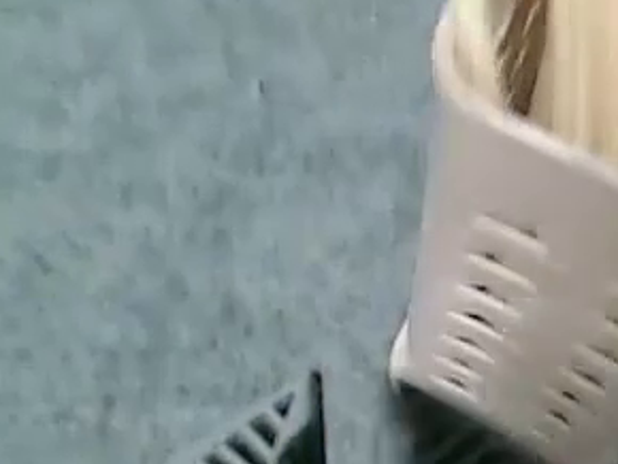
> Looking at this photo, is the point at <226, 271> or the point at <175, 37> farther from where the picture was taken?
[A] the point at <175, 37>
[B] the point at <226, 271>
[A]
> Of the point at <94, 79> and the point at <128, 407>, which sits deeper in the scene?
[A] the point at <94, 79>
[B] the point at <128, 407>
[A]
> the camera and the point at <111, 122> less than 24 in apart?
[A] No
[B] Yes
[B]
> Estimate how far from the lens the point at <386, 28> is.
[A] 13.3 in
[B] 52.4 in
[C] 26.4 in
[A]
